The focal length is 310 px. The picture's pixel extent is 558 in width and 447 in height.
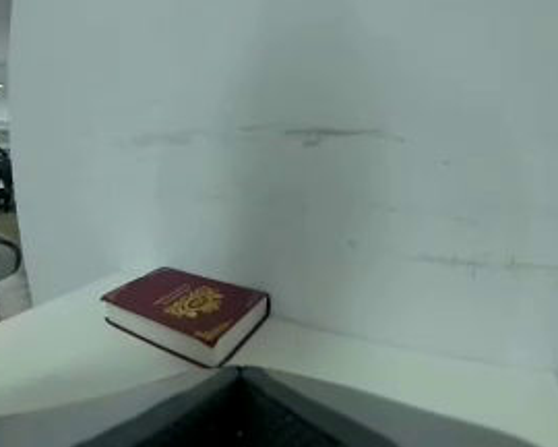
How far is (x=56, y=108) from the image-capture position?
0.644 meters

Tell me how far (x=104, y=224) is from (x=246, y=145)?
407 millimetres

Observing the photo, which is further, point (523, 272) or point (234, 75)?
point (234, 75)

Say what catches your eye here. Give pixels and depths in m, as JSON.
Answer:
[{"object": "book", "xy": [184, 309], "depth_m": 0.429}]

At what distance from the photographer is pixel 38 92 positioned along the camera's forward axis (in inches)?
26.38

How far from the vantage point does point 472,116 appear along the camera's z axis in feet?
1.109

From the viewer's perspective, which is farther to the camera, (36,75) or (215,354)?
(36,75)

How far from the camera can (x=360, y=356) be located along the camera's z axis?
410mm

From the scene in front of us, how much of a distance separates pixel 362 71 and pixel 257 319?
1.237 ft

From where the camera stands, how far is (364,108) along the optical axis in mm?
385

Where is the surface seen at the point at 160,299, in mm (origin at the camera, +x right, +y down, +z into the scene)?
(-182, 118, 453)

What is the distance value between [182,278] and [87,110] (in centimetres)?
43.9

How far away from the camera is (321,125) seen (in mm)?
411

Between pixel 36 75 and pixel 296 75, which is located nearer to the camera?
pixel 296 75

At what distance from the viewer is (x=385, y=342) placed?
0.434m

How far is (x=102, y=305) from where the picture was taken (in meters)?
0.501

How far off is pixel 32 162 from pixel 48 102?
207mm

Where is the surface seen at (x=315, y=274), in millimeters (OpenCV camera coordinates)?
(54, 74, 458)
